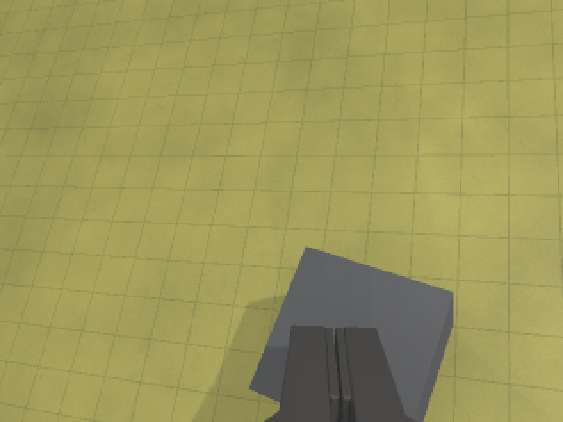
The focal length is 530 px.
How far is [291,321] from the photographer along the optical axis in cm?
15.9

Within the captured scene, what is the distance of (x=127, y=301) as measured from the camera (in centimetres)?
23.1

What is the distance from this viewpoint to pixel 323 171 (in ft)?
0.747

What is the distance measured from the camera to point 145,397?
212 mm

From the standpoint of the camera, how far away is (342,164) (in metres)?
0.226

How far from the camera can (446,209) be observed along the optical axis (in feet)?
0.676

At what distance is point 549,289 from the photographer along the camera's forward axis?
184 millimetres

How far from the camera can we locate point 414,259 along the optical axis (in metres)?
0.202

